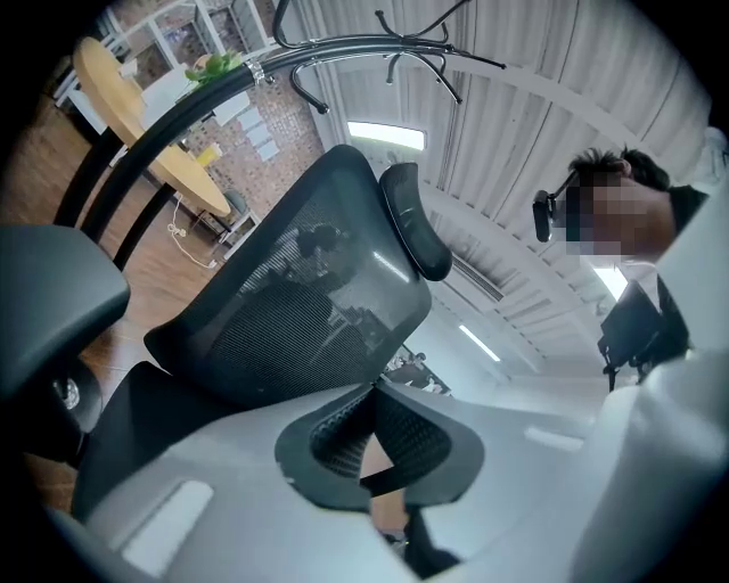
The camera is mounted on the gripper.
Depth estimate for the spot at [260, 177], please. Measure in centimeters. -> 187 cm.
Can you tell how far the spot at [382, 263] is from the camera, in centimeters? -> 37 cm.
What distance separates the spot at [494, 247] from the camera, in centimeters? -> 178 cm.
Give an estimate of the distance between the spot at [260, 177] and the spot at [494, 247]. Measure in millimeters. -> 3217 mm.
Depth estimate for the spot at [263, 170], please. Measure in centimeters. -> 184 cm.
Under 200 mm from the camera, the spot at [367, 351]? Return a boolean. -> False
